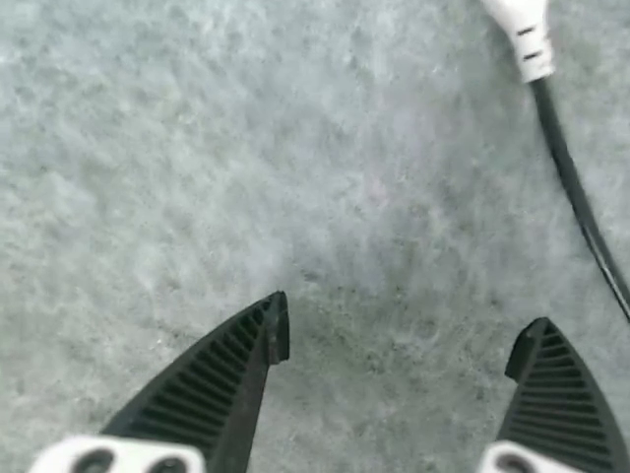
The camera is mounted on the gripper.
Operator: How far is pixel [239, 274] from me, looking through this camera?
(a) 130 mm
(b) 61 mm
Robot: (a)
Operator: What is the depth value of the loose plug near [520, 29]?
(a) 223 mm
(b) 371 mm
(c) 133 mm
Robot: (c)
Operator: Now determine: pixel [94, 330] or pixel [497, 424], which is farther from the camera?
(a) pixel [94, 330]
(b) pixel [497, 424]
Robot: (b)
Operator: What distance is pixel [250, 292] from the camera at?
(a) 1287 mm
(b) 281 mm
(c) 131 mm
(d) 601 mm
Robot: (c)
